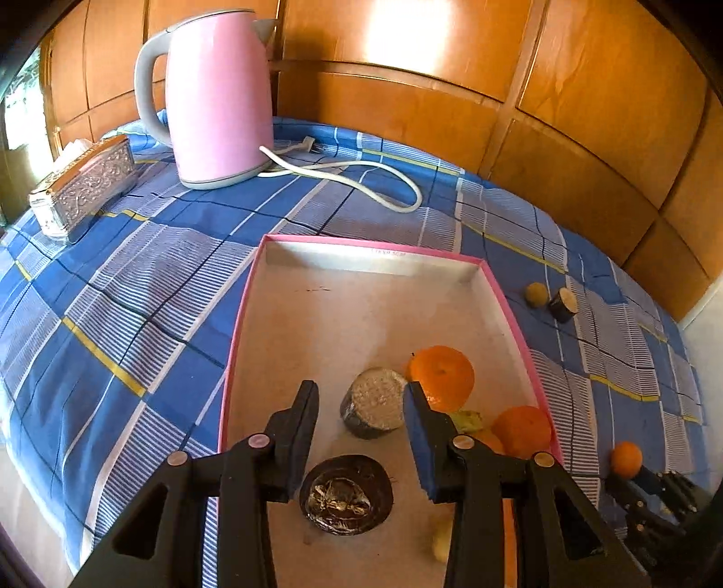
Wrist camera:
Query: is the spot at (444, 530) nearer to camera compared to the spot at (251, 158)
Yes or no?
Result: Yes
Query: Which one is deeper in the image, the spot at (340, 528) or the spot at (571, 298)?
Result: The spot at (571, 298) is more distant.
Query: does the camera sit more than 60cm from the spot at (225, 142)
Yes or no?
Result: No
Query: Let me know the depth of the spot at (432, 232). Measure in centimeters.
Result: Approximately 28.7cm.
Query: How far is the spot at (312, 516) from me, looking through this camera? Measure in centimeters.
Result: I'd say 10.1cm.
